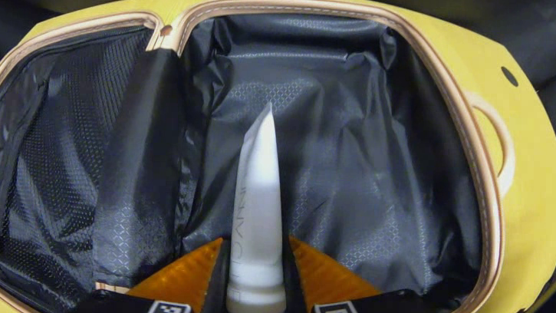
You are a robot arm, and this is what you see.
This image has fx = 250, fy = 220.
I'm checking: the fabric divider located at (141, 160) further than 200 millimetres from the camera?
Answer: no
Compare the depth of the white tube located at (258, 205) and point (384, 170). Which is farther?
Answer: point (384, 170)
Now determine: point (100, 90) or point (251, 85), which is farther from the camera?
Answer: point (251, 85)
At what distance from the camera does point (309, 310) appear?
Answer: 71 millimetres
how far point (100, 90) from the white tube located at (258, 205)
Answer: 147 millimetres
